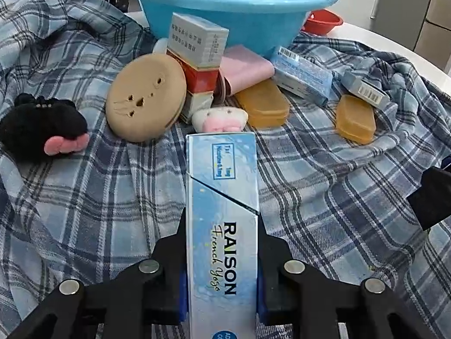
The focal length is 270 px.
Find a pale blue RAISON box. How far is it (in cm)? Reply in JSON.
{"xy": [221, 201], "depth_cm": 8.0}
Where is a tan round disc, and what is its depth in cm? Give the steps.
Position in the image: (145, 98)
Opposite edges: (123, 139), (169, 55)
Size in the image = √((169 - 123)² + (139 - 55)²) = 96 px
Actual size ≈ 8.1 cm
Distance = focal length × actual size / size in the image = 270 × 8.1 / 96 = 22.8 cm
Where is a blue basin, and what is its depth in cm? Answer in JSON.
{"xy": [265, 27], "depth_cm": 25.8}
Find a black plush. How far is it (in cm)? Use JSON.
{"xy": [41, 124], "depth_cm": 14.9}
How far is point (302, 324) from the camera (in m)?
0.054
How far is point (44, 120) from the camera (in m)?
0.150
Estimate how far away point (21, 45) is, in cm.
19.6
